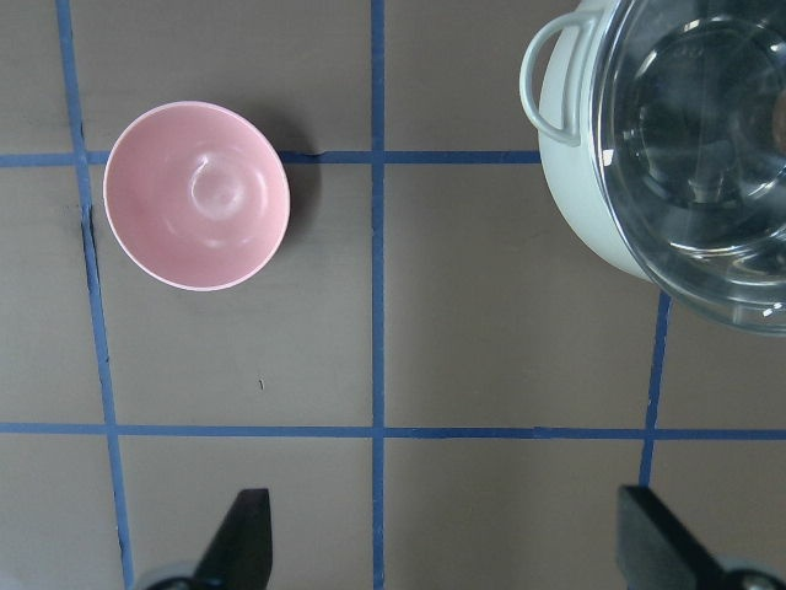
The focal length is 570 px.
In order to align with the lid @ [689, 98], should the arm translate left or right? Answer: Right
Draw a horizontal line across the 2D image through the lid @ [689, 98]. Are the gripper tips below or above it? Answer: Below
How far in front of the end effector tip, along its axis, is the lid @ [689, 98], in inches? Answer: 10 in
